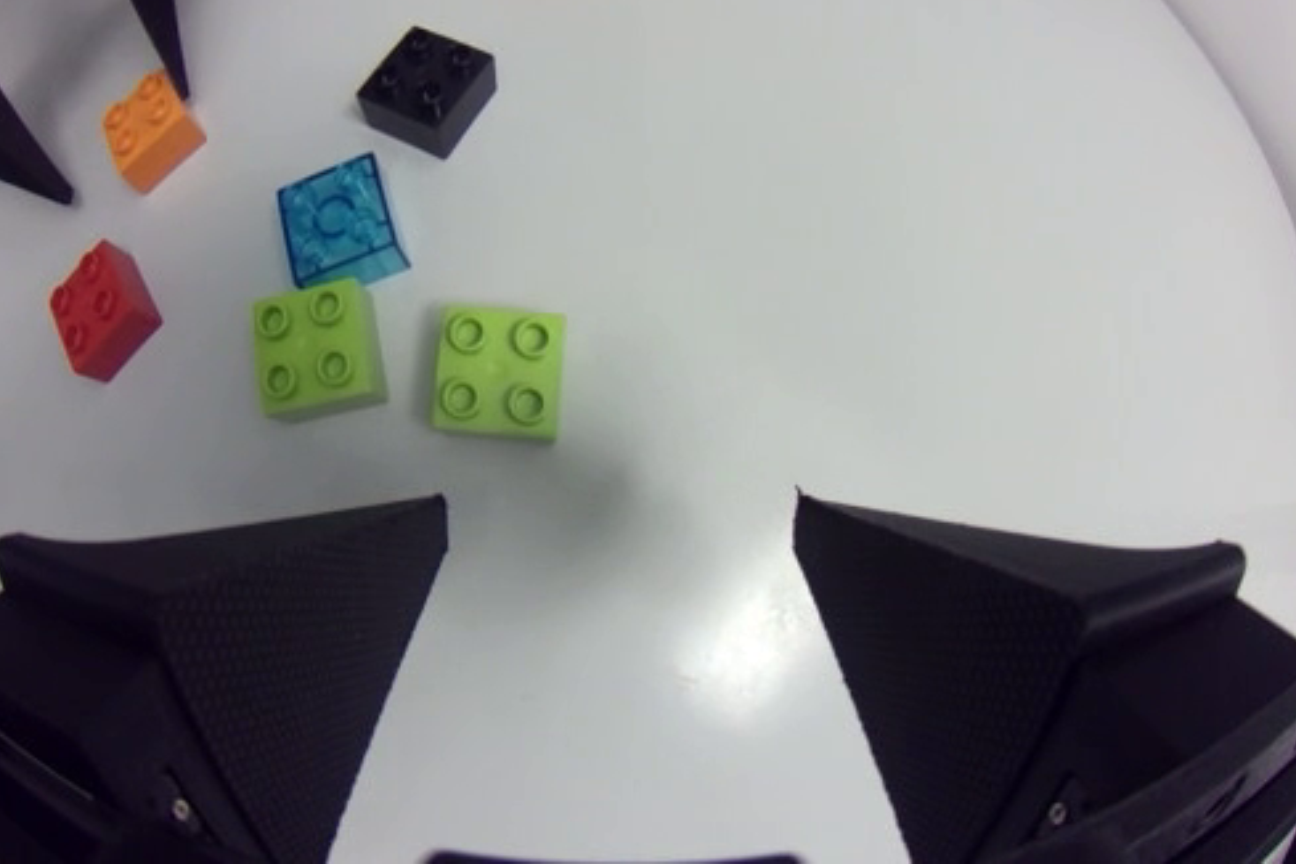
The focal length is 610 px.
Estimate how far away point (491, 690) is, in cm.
14.6
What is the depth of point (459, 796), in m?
0.137
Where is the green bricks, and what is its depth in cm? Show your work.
Pixel: (499, 367)
Endpoints: (493, 437), (503, 307)
Size in pixels = √((503 − 493)² + (437 − 307)²) = 130 px
Actual size ≈ 3.2 cm
Distance from the camera = focal length × actual size / size in pixels = 610 × 3.2 / 130 = 15.0 cm
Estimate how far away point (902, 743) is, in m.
0.070
